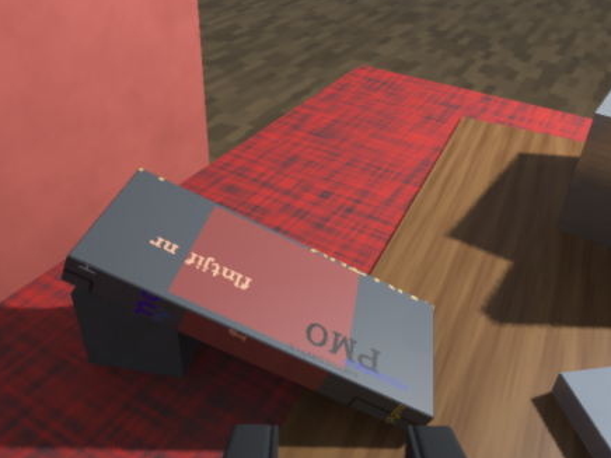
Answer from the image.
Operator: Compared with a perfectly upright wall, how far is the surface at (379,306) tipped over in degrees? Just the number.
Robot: 68
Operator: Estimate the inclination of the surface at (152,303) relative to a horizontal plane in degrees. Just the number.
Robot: 90
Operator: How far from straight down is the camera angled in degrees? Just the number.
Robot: 54
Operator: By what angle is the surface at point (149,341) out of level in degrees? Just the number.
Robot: 90
